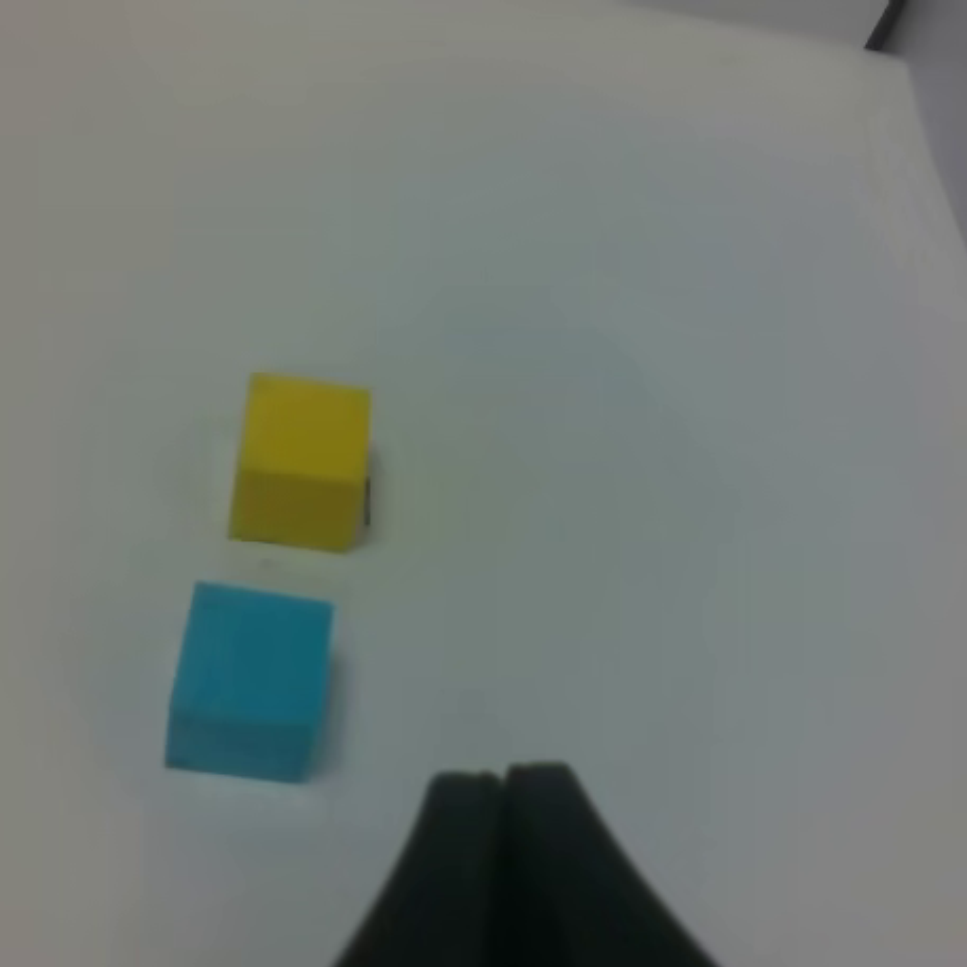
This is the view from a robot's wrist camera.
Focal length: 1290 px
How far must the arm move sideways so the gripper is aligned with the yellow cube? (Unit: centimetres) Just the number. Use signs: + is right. -3.9
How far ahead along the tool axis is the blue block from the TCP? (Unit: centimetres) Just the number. 20.5
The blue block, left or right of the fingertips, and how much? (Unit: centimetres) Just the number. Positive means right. -5.0
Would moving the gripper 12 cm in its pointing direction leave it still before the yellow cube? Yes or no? yes
